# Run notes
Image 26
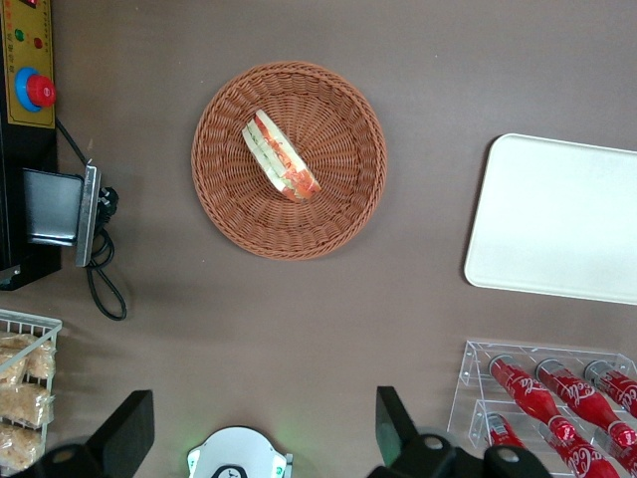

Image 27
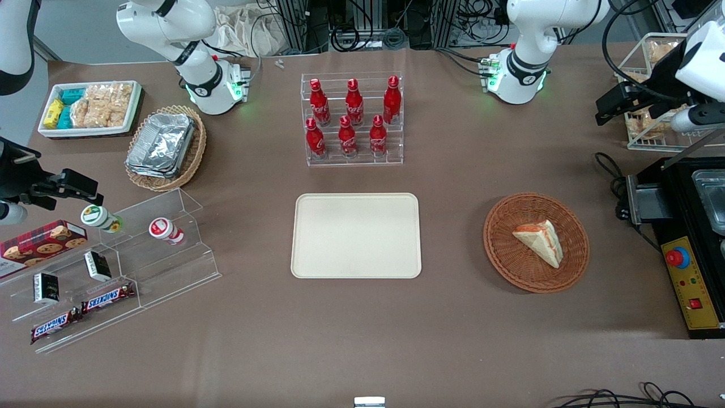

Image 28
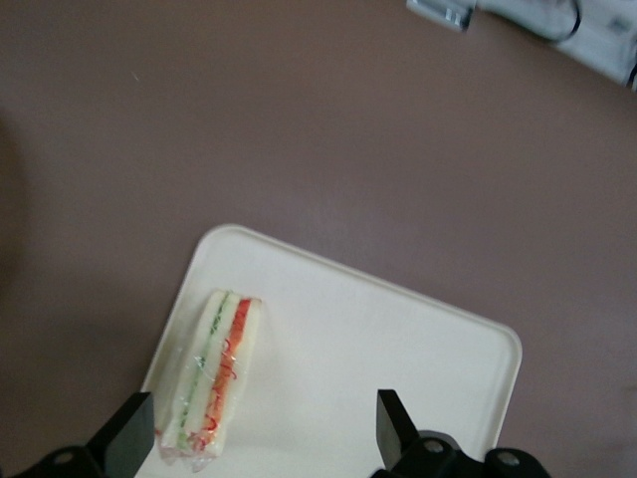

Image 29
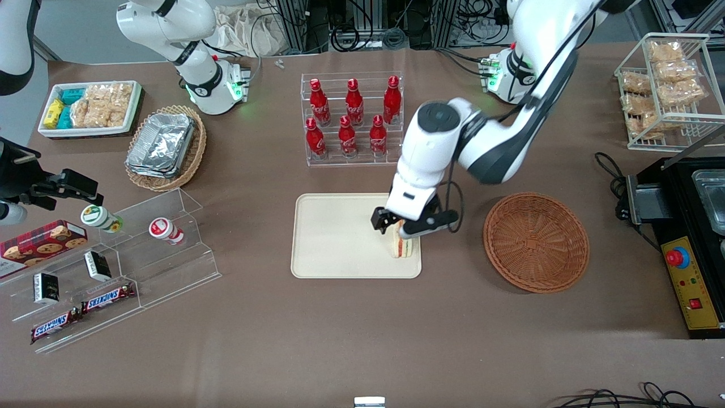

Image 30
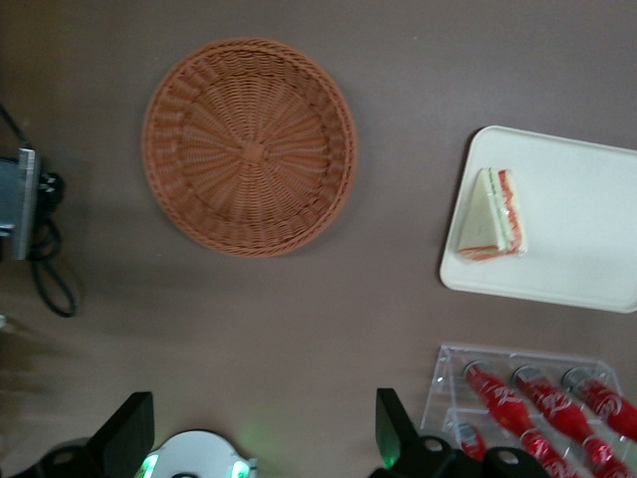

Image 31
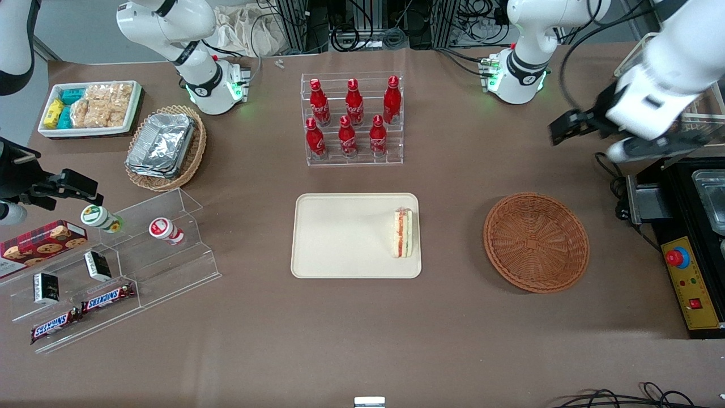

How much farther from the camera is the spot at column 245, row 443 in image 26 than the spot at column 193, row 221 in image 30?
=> 14.4 cm
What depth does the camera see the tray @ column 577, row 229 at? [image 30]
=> 62.6 cm
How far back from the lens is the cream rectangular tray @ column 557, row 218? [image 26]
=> 66.1 cm
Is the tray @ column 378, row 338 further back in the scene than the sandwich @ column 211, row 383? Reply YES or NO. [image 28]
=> YES
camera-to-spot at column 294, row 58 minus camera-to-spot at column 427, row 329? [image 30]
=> -14.1 cm
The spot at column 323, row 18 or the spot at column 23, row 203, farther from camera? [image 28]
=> the spot at column 323, row 18
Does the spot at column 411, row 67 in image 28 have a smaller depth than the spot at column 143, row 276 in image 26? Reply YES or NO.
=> YES
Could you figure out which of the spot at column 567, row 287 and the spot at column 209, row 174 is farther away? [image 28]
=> the spot at column 567, row 287
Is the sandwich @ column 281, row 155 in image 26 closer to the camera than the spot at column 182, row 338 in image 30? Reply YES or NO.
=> YES
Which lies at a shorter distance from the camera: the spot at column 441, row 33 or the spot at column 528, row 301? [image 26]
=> the spot at column 441, row 33
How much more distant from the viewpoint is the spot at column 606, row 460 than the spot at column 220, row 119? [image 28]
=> 8.0 cm
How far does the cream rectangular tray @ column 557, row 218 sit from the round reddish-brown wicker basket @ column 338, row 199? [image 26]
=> 38.1 cm
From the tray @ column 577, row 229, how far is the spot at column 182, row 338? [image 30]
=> 67.4 cm
